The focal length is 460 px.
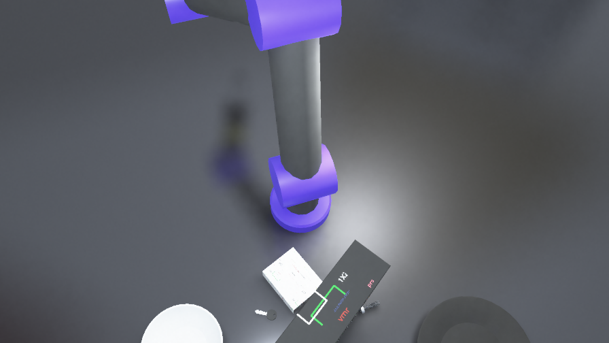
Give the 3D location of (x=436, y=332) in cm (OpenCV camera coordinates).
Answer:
(23.6, 28.7, 81.8)

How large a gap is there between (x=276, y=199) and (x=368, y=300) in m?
0.26

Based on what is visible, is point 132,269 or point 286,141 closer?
point 286,141

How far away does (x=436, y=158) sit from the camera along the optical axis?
1001mm

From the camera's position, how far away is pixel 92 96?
1043 mm

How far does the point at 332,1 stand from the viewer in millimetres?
543

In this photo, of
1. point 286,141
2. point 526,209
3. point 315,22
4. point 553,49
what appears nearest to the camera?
point 315,22

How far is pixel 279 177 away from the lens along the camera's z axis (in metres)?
0.77

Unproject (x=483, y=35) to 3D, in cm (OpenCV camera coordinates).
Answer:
(46.1, -35.1, 118.1)

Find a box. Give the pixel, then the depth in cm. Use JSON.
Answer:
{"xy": [292, 279], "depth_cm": 83.4}

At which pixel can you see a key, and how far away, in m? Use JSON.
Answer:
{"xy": [268, 314], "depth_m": 0.828}

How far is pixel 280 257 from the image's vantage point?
852mm

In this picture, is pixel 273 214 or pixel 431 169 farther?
pixel 431 169

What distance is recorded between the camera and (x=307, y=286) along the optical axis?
32.62 inches

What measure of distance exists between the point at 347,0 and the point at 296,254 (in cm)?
72.2

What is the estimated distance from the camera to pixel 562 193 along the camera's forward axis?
971 millimetres

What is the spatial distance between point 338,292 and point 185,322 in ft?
1.20

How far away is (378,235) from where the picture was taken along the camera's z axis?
91.1 cm

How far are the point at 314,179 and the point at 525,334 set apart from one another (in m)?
0.47
